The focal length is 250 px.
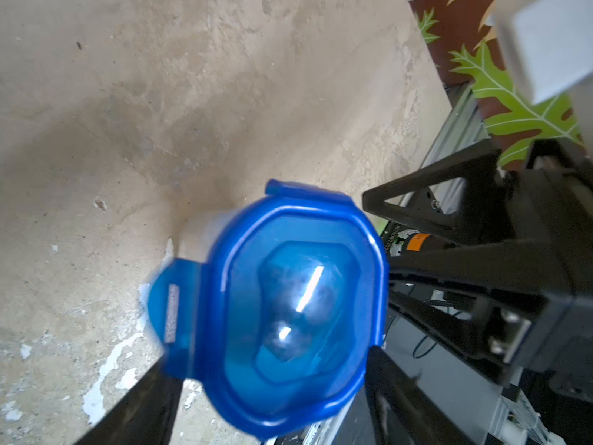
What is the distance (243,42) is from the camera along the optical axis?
0.222 m

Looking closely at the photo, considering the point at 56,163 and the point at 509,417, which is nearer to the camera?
the point at 56,163

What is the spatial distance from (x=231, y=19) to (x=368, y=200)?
19.1 centimetres

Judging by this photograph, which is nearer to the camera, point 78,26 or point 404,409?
point 404,409

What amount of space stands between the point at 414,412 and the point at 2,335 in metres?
0.232

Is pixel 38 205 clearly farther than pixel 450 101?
No

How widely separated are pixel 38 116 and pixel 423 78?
43.9 centimetres

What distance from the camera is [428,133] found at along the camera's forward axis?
39.3 centimetres

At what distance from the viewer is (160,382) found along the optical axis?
7.3 cm

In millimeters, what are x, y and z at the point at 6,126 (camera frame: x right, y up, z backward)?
(-181, 56, -139)

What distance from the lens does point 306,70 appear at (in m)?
0.263

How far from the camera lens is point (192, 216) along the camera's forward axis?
205mm

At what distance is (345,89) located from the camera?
11.65 inches

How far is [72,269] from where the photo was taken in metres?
0.161

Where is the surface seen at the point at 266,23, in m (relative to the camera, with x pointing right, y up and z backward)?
(-0.030, 0.178, -0.234)

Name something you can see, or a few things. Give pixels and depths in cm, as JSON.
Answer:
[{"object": "blue clip lid", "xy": [291, 308], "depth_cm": 9.0}]

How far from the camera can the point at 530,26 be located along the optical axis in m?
0.079

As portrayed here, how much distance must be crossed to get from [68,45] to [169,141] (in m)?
0.082
